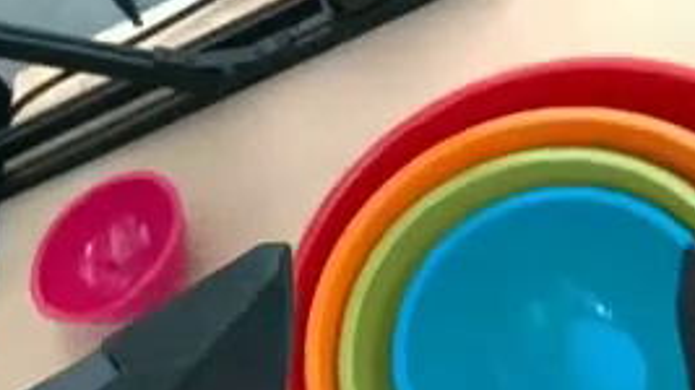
Tell which is farther away: pixel (329, 105) or pixel (493, 269).
=> Pixel (329, 105) is the more distant one.
How much is the distance from pixel (269, 323) to pixel (626, 349)?
=> Looks like 36.3 centimetres.
How far does pixel (269, 323) lie from the point of view of this shot?
=> About 9.6 centimetres from the camera.
please estimate depth for pixel (641, 269)
=> It's about 41.1 centimetres away.
